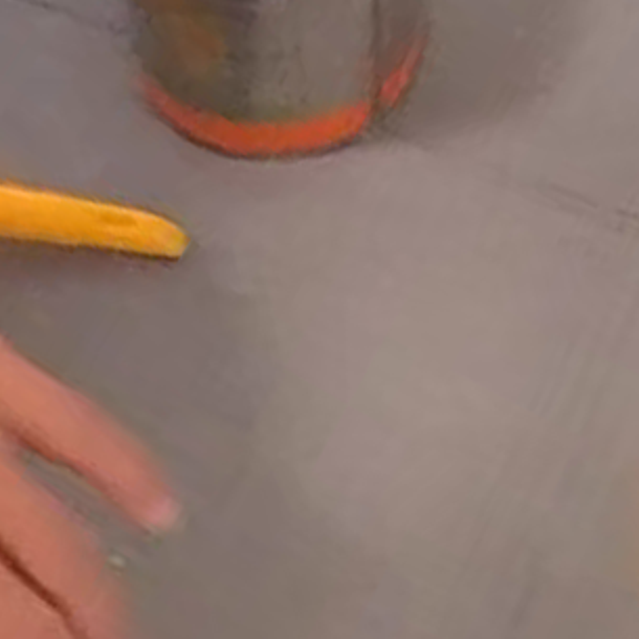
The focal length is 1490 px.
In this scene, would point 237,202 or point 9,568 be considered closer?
point 9,568

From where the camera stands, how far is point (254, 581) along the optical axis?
1.461 feet

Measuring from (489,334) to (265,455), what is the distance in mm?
81

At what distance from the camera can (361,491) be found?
1.501ft

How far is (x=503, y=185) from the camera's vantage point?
1.600 feet

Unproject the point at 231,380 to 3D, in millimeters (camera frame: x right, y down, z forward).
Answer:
(-28, 19, 470)

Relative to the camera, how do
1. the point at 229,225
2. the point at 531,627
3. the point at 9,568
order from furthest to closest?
the point at 229,225 → the point at 531,627 → the point at 9,568

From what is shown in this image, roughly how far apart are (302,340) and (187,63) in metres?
0.095

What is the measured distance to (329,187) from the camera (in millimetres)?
494

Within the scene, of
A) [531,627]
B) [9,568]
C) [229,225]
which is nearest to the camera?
[9,568]

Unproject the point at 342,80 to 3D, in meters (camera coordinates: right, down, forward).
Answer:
(0.007, -0.073, 0.453)

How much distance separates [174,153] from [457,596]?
0.173 meters

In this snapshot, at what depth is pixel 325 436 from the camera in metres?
0.464

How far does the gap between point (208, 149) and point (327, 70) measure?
6.6 cm

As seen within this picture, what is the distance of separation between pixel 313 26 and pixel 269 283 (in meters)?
0.093

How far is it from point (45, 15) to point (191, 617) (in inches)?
8.32

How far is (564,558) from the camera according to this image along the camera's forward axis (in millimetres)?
446

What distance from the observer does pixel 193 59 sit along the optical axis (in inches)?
18.04

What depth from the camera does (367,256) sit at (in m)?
0.485

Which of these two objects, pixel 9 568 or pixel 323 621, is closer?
pixel 9 568

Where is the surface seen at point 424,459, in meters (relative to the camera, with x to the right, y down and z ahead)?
(0.032, 0.043, 0.461)

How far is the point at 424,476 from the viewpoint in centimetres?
45.9
